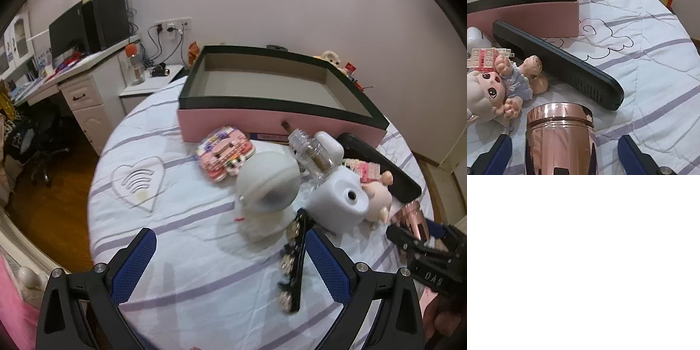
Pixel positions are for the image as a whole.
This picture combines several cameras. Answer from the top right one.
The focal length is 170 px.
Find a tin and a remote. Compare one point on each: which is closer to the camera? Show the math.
Tin: at (562, 149), depth ≈ 8.7 cm
Remote: at (556, 61), depth ≈ 12.7 cm
Comparison: 8.7 < 12.7
Answer: tin
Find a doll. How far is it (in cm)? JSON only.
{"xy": [485, 92], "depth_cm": 11.0}
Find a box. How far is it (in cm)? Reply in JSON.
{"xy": [501, 15], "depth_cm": 16.3}
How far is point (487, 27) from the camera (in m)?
0.177
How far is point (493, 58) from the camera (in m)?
0.125
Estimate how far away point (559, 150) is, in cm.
8.6
